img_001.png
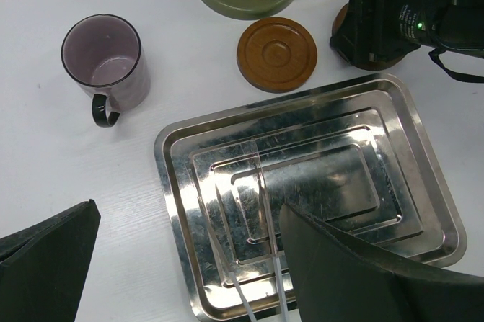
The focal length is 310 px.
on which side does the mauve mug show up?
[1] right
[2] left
[2]

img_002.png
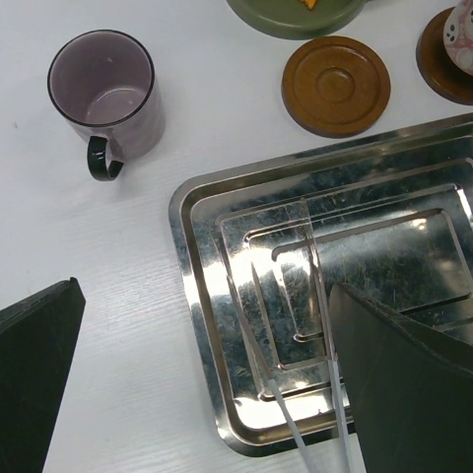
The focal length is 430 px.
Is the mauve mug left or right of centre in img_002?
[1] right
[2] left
[2]

